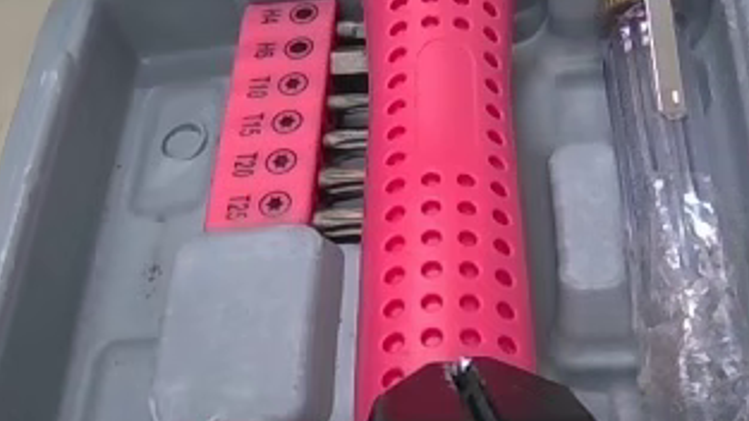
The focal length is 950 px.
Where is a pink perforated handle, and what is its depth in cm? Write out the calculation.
Pixel: (446, 273)
Edge pixels: (367, 184), (518, 184)
Size in pixels = 518 - 367 = 151 px
Physical size: about 2.1 cm
Distance from the camera = focal length * physical size / size in pixels = 950 * 2.1 / 151 = 13.2 cm
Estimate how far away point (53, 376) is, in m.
0.143
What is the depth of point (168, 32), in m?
0.174
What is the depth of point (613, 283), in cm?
13.1
